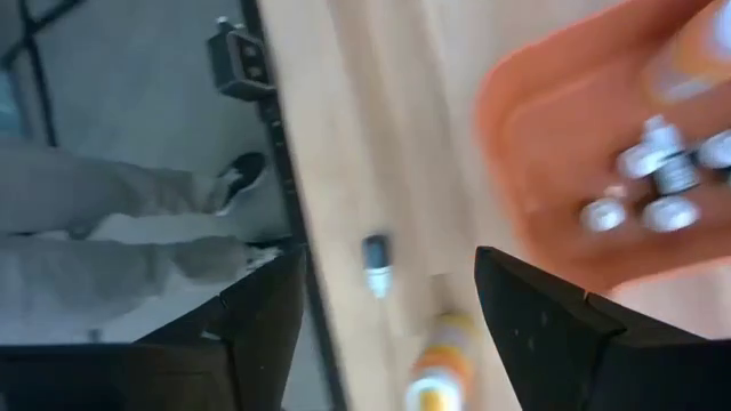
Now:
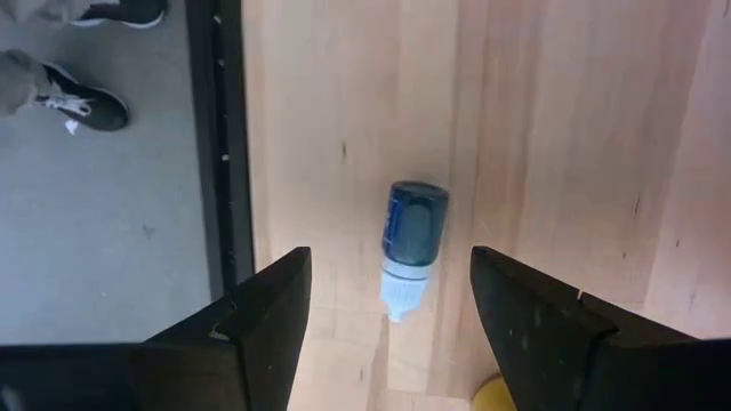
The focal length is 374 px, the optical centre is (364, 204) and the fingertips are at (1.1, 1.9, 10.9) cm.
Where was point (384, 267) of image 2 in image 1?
[366, 273]
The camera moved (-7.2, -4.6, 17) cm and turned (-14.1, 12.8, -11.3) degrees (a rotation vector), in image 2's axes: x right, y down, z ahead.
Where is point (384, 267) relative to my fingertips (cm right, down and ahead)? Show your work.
Same point in image 1: (366, 273)
Lens distortion: small
Without the rotation = (366, 273) rotated by (14.1, -12.8, 11.3) degrees = (277, 172)
Parallax in x = 277 - 384 = -107 px
Pixels from centre = 277 - 364 = -87 px
Depth = (focal length · move right - pixels from centre · move ahead) / parallax = (374 · (-7.2) - (-87) · 17) / (-107) = (-2692.8 - (-1479)) / (-107) = -1213.8 / (-107) = 11.3 cm
Right of the camera = (x - centre x) · depth / focal length = (384 - 364) · 11.3 / 374 = 0.6 cm
Down from the camera = (y - centre y) · depth / focal length = (267 - 204) · 11.3 / 374 = 1.9 cm
Offset = (right, down, depth) - fingertips = (0.6, 1.9, 11.3) - (1.1, 1.9, 10.9) = (-0.5, 0.0, 0.4) cm
Between the fingers? yes
